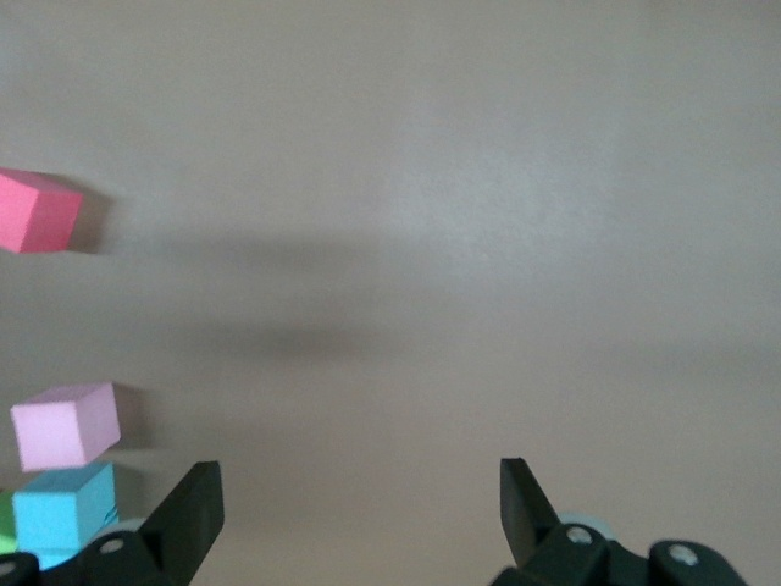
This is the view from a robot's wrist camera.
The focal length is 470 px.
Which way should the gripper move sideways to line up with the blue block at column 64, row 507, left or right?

left

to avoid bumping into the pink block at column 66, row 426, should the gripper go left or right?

right

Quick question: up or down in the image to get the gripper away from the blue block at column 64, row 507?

up

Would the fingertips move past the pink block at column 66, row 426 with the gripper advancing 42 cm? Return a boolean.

true

